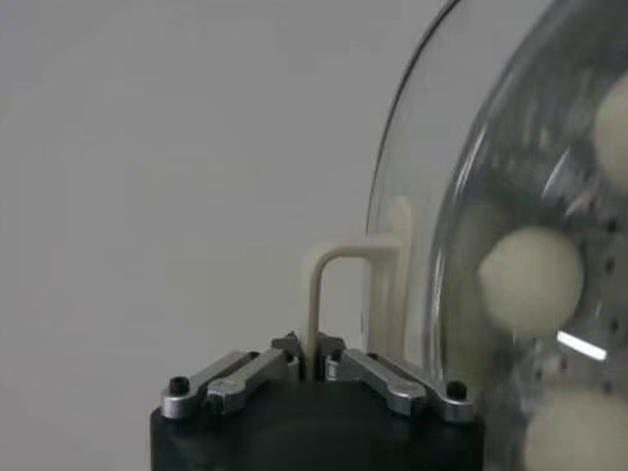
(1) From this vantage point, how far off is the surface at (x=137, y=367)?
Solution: That's 613 millimeters.
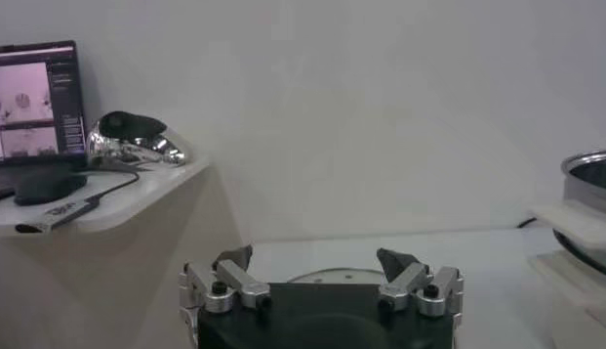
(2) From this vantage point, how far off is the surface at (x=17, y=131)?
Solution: That's 661 millimeters.
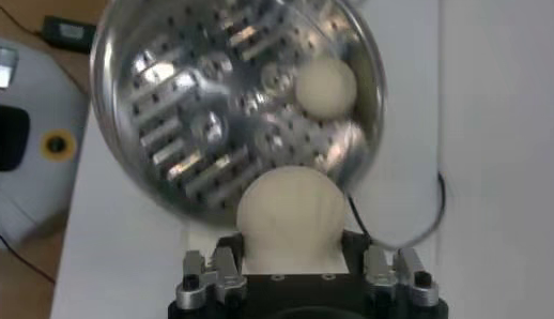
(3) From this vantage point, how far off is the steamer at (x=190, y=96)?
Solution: That's 404 millimeters.
